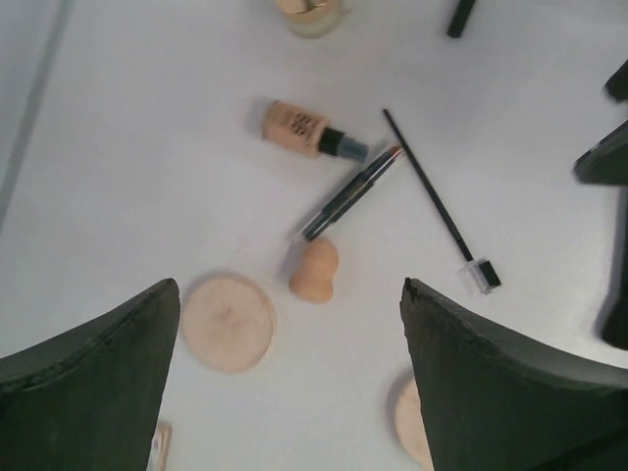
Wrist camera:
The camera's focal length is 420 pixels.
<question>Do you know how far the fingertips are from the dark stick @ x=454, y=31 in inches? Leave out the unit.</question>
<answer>11.7</answer>
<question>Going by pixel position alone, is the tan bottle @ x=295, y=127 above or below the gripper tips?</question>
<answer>above</answer>
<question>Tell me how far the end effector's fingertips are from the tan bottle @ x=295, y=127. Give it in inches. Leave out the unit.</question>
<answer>8.8</answer>
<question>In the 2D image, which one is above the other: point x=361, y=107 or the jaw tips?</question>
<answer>point x=361, y=107</answer>
